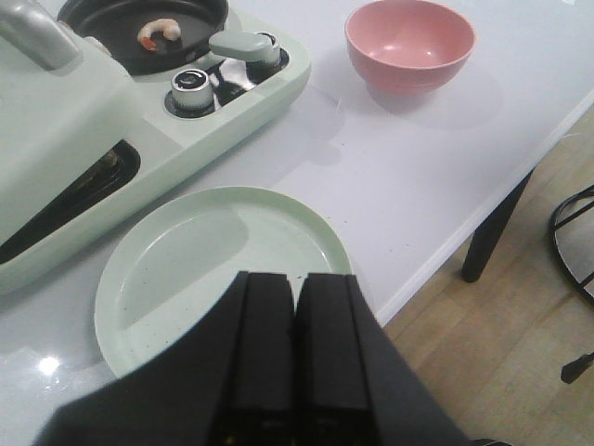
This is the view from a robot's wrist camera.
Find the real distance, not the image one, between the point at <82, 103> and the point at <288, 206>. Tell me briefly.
They're about 17.2 centimeters apart.
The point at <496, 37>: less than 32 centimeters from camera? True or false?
false
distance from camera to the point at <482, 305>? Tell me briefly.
Close to 127.6 centimeters.
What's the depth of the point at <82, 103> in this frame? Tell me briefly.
That's 29.2 centimeters.
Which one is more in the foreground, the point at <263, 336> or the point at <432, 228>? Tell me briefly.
The point at <263, 336>, by the look of it.
